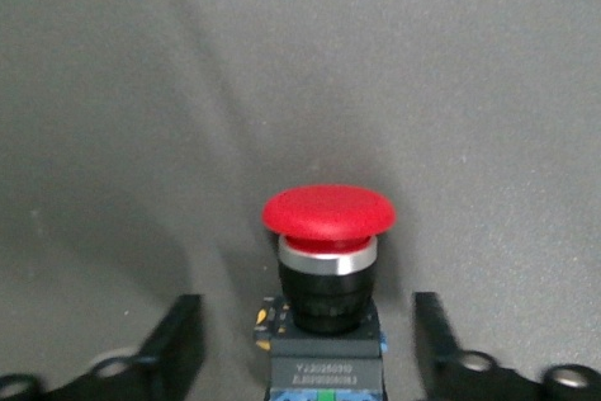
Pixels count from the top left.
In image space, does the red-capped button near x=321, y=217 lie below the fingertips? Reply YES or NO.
NO.

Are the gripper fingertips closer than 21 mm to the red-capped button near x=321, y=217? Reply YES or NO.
NO.

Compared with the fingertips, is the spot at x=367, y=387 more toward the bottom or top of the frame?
Bottom.

